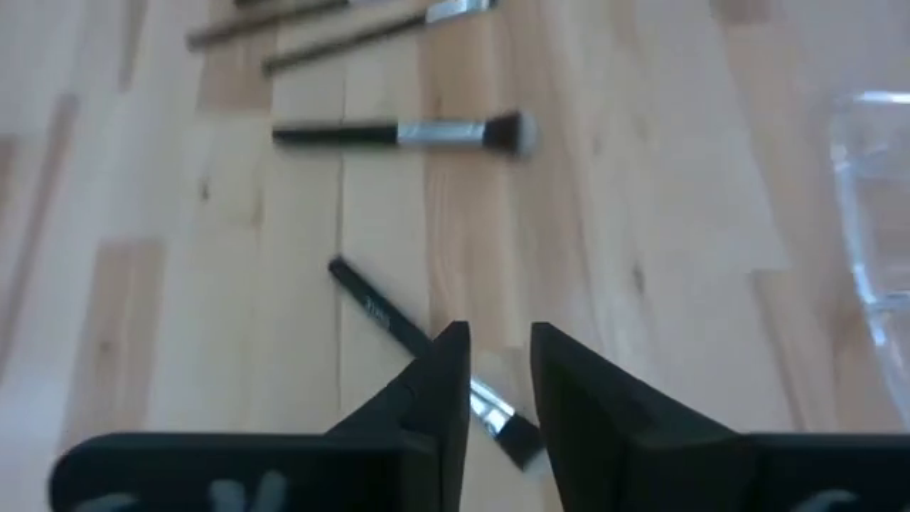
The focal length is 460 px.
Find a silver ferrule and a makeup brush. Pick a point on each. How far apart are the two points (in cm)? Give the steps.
Silver ferrule: at (437, 132), depth ~ 24.7 cm
Makeup brush: at (504, 134), depth ~ 24.1 cm
Difference across the image ~ 3.5 cm
Depth difference = 24.7 - 24.1 = 0.6 cm
Distance = sqrt(difference across the image**2 + depth difference**2) = sqrt(3.5**2 + 0.6**2) = 3.6 cm
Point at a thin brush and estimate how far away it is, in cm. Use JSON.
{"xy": [387, 30], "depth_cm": 27.9}
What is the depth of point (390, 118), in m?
0.259
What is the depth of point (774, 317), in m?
0.212
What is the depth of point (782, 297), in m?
0.215
